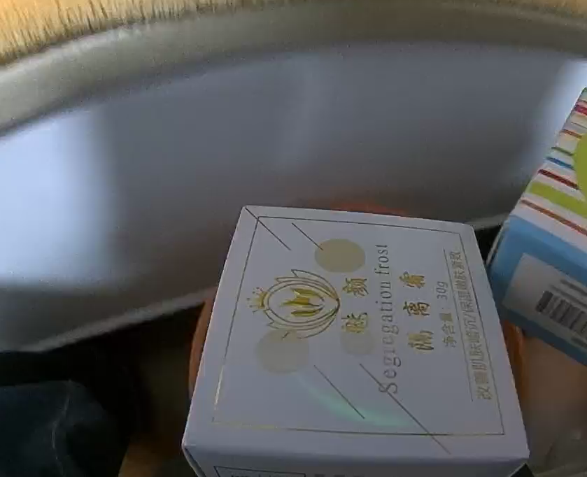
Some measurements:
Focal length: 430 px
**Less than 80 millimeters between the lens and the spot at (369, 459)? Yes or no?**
Yes

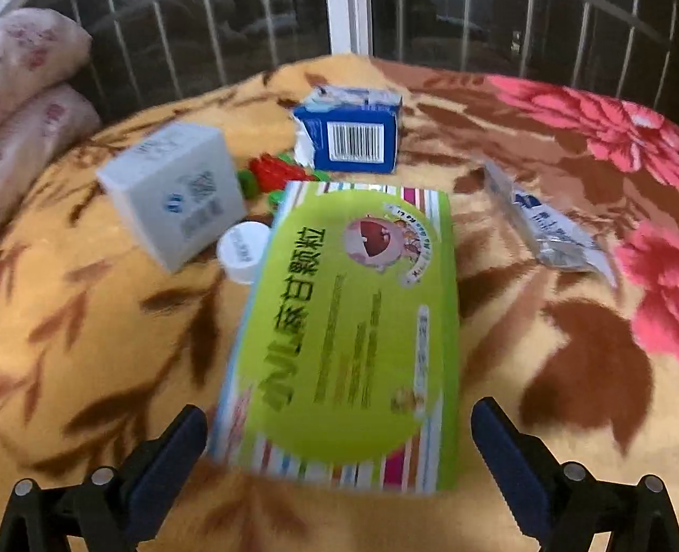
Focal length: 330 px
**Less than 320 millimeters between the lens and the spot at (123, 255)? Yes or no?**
Yes

